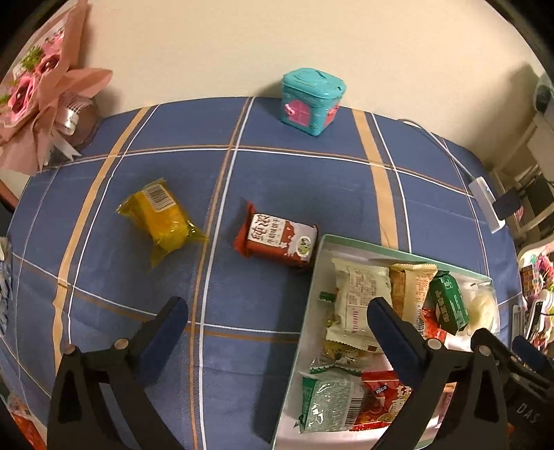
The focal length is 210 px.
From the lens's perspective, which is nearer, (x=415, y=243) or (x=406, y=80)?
(x=415, y=243)

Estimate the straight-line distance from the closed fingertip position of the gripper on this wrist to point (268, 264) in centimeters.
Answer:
8.6

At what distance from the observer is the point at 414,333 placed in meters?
0.071

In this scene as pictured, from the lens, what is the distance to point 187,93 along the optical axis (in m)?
0.321

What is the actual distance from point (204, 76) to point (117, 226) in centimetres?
30.2

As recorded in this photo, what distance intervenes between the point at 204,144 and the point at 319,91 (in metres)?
0.177

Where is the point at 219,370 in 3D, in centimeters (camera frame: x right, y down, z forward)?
(-5.5, 12.7, 17.1)

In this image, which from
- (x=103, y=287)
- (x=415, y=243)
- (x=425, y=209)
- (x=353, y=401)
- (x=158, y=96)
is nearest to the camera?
(x=353, y=401)

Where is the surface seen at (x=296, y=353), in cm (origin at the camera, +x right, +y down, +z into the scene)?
(1.7, 9.6, 15.8)

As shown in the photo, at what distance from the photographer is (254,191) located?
247 millimetres

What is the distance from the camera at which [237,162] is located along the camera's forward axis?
0.864 feet

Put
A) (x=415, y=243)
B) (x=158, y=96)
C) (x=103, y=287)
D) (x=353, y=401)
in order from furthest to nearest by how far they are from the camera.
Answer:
1. (x=158, y=96)
2. (x=415, y=243)
3. (x=103, y=287)
4. (x=353, y=401)

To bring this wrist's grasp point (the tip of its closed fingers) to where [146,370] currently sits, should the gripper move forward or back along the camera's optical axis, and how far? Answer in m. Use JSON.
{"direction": "back", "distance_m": 0.072}

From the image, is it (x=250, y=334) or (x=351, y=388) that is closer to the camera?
(x=351, y=388)

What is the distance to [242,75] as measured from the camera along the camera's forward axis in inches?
11.78

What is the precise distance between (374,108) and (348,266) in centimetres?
35.0

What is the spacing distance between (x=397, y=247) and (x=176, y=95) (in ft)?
1.528

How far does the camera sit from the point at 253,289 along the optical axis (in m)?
0.205

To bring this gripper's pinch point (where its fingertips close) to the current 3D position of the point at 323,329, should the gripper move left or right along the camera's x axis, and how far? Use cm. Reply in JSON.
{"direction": "right", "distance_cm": 4.6}

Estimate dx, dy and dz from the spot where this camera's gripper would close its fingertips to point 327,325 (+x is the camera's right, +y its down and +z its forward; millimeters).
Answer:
(48, 47, 53)

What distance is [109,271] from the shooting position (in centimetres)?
19.8

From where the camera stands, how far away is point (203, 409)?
0.151 metres

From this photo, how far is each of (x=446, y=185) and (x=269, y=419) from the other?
1.431 ft

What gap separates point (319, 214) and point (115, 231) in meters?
0.260

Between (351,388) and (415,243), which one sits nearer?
(351,388)

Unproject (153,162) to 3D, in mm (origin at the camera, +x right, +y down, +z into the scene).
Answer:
(-181, -111, 262)

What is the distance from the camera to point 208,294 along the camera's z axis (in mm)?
200
